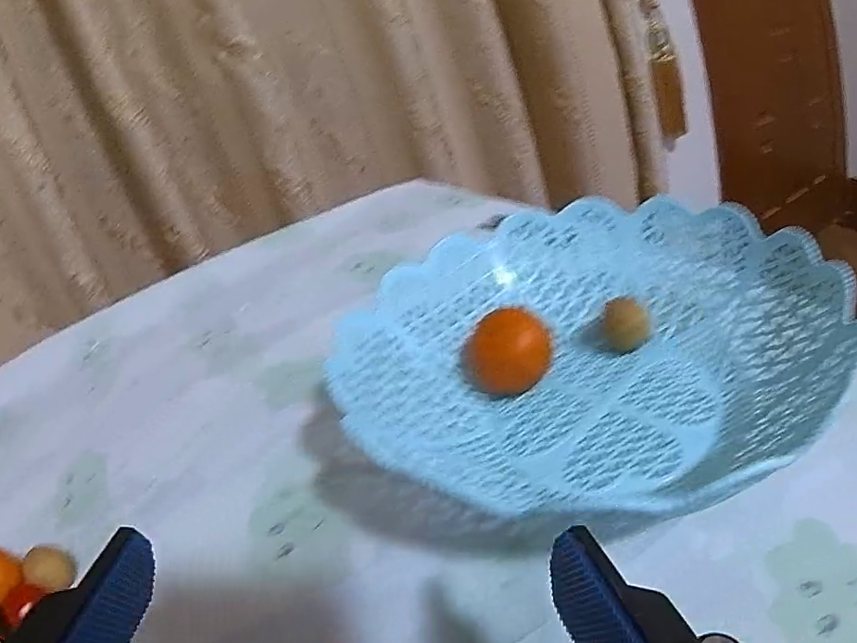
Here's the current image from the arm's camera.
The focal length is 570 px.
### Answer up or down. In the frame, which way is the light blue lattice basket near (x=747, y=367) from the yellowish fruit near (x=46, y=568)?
up

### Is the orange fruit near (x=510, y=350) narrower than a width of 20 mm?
nope

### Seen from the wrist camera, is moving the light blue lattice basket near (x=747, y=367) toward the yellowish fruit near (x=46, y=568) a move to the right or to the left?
left

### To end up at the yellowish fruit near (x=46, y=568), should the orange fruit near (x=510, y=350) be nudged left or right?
left

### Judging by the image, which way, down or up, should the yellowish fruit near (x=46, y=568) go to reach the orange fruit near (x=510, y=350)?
up

